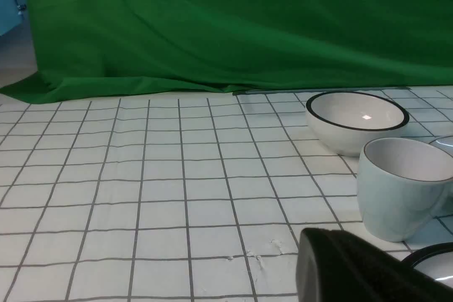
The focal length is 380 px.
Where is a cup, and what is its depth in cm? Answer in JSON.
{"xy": [399, 193], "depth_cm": 29.7}
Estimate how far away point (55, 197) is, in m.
0.40
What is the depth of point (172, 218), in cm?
36.9
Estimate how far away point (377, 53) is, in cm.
63.5
